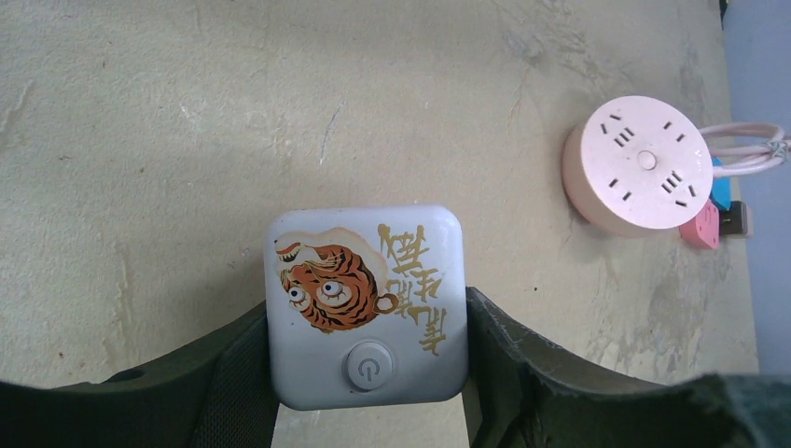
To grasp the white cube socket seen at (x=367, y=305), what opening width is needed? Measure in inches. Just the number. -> 2.1
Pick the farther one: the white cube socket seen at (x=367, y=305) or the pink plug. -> pink plug
